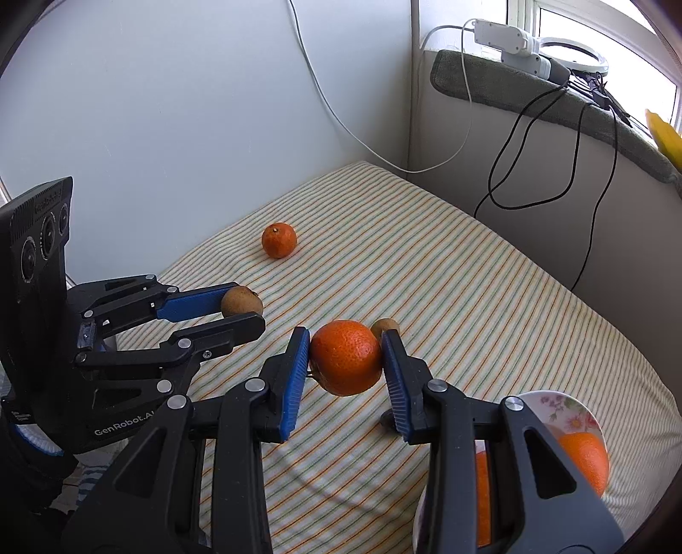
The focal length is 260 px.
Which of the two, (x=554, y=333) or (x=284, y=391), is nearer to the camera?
(x=284, y=391)

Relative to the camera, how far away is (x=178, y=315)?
0.448ft

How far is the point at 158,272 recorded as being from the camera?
289 millimetres

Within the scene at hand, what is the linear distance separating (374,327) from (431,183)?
366mm

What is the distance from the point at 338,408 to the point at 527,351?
0.176 m

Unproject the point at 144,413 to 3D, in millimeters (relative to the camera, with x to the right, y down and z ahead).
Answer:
(-74, 54, 66)

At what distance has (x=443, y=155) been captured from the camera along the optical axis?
41.7 cm

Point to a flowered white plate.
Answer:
[567, 409]

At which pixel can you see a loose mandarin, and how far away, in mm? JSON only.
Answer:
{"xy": [278, 240], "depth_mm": 268}

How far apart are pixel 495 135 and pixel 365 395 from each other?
39.5 centimetres

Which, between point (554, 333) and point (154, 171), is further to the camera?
point (154, 171)

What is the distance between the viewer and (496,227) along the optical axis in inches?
15.36

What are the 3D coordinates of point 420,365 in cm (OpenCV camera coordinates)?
(2.9, 3.6, 8.9)

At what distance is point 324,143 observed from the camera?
358 mm

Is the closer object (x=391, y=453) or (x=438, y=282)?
(x=391, y=453)

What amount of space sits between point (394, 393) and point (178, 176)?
302mm

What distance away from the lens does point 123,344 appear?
0.723 ft

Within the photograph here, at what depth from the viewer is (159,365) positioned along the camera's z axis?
87 mm

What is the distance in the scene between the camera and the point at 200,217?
0.296 metres
